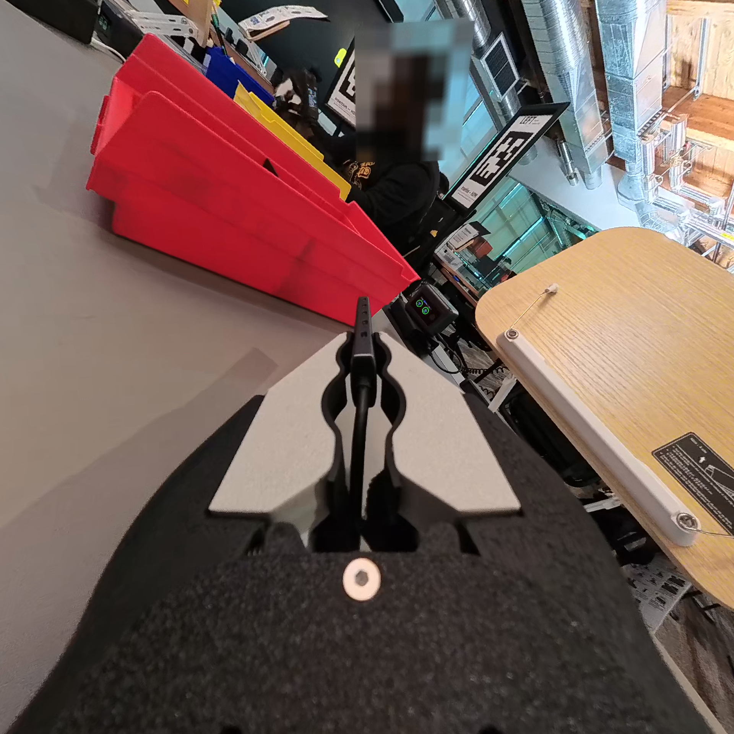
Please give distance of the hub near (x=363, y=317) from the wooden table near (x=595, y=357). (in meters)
0.278 meters
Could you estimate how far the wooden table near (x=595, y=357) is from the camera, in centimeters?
30.7 centimeters
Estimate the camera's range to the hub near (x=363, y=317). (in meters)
0.151 meters
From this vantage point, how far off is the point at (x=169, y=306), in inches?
8.5 inches
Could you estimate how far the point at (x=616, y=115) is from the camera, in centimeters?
323.5 centimeters
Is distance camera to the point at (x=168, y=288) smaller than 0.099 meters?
No
